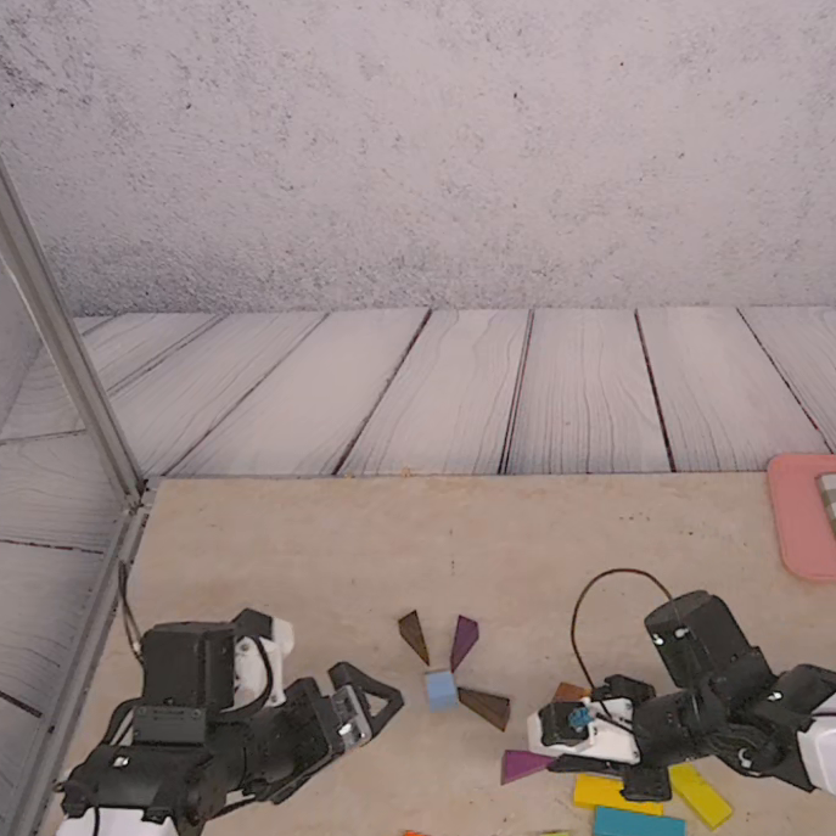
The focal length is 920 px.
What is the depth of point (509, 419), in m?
1.204
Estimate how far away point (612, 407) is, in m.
1.193
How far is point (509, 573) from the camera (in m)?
1.139
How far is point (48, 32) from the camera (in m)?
0.851
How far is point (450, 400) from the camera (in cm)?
117.6
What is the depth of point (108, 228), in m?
0.997
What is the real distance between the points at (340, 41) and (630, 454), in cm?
61.3
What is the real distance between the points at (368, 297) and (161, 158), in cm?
25.5
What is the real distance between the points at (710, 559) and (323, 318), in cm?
55.7
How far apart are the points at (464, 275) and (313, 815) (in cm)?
61.4
